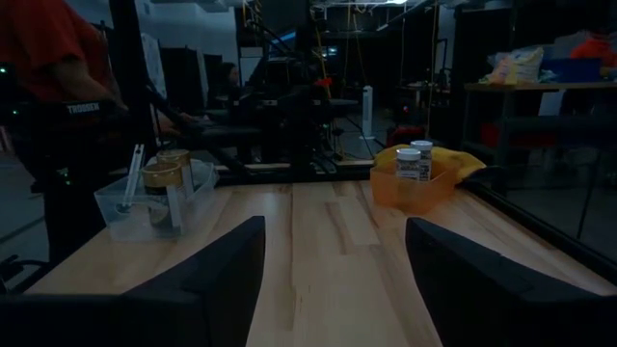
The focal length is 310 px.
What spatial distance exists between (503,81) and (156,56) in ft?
14.17

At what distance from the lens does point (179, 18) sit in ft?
15.68

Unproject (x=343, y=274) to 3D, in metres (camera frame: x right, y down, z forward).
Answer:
(0.042, 0.129, 0.408)

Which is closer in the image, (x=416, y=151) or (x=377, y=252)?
(x=377, y=252)

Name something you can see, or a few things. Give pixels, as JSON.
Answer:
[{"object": "clear plastic tray", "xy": [110, 212]}]

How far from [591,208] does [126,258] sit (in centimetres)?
337.0

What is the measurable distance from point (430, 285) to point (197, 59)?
5.58 metres

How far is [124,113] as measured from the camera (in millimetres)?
732

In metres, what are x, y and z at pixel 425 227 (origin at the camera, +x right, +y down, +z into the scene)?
(0.034, 0.016, 0.094)

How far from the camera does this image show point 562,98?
288.3cm

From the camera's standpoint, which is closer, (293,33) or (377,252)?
(377,252)

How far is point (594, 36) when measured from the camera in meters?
2.92

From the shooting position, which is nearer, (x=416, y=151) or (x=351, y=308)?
(x=351, y=308)

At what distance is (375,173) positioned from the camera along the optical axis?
629 mm

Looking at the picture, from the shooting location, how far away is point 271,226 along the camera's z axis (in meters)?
0.55

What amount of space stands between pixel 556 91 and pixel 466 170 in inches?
113.29

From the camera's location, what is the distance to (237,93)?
0.63m

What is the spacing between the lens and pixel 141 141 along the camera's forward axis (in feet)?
2.33
